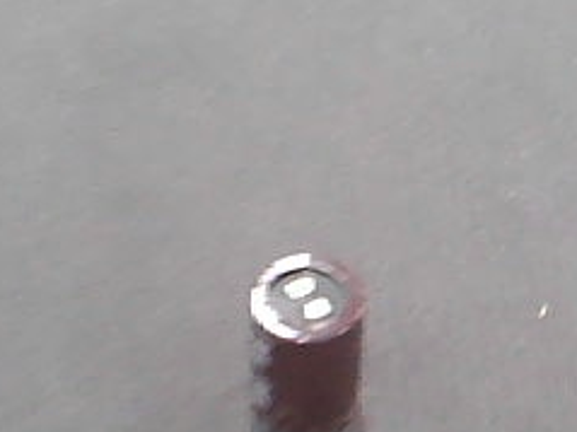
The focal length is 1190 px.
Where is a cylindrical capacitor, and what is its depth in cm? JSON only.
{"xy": [307, 300], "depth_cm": 30.7}
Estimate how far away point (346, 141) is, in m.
0.427
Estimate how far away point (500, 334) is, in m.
0.360
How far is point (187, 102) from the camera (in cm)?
43.9
